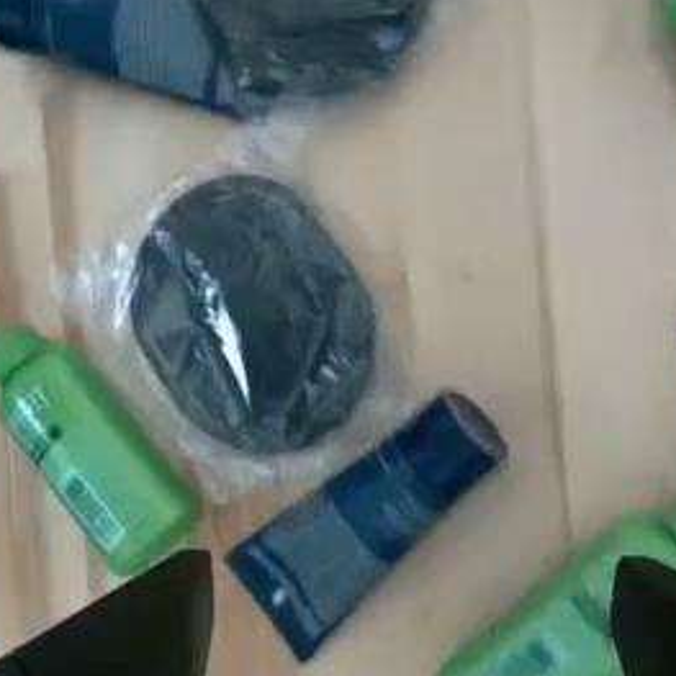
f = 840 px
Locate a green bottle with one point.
566,654
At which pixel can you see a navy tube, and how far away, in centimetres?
361,525, 25.8 centimeters
